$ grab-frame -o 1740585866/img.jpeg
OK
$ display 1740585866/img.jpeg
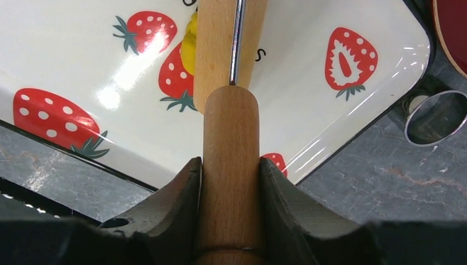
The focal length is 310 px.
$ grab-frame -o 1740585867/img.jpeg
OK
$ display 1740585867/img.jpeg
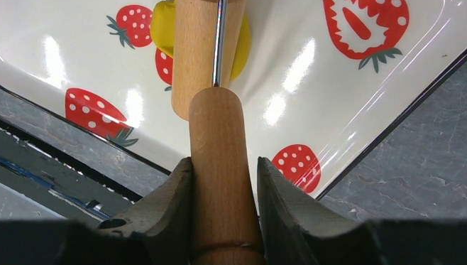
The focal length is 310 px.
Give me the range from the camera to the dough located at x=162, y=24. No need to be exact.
0.21 m
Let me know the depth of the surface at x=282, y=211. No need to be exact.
0.08 m
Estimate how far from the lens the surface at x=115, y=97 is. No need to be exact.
0.28 m
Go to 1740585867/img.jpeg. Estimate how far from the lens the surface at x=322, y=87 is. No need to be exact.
0.22 m
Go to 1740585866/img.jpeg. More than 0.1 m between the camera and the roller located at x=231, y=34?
yep
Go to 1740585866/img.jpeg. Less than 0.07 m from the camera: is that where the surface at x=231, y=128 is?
nope
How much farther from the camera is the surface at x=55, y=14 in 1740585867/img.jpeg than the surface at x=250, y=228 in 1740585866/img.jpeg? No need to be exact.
0.13 m
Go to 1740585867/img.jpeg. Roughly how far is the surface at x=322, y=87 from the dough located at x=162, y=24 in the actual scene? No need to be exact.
0.12 m
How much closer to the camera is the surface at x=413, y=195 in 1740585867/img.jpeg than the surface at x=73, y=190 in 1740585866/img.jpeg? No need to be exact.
0.04 m
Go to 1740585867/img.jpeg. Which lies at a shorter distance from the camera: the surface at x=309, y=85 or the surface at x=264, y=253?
the surface at x=264, y=253
